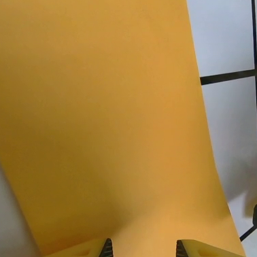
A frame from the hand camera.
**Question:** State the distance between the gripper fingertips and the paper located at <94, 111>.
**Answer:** approximately 52 millimetres

